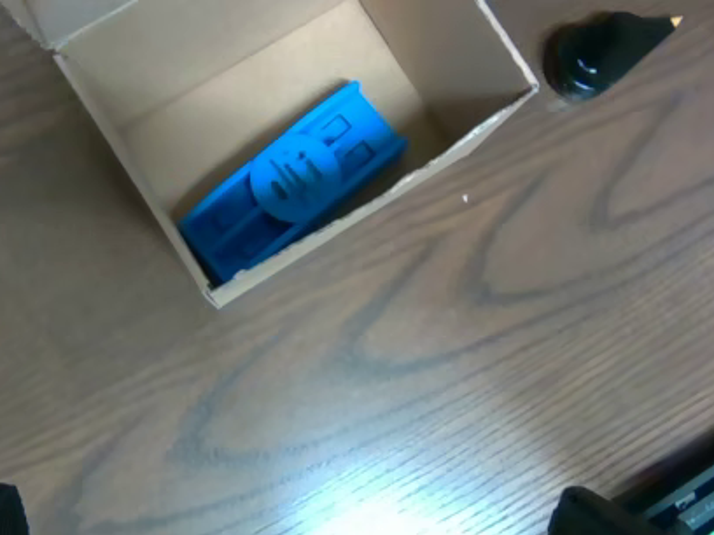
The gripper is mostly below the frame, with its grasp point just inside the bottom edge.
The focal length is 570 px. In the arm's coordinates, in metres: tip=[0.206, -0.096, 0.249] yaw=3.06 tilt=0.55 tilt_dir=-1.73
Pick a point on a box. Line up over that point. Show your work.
Box: pixel (198, 72)
Spot straight below the gripper: (258, 409)
Gap right in the picture ≈ -0.043 m
Gap up in the picture ≈ 0.213 m
Picture right, in the arm's axes = (cos(yaw), sin(yaw)) = (cos(3.06), sin(3.06)) = (-0.997, 0.082)
Picture up, in the arm's axes = (-sin(yaw), cos(yaw)) = (-0.082, -0.997)
Move = gap right × picture right + gap up × picture up = -0.043 × (-0.997, 0.082) + 0.213 × (-0.082, -0.997) = (0.025, -0.216) m
Goal = tip + move = (0.206, -0.096) + (0.025, -0.216) = (0.231, -0.312) m
Distance to move = √(0.025² + (-0.216)²) = 0.217 m
Lined up to begin with (within 0.02 m)? 0.217 ≥ 0.02, so no
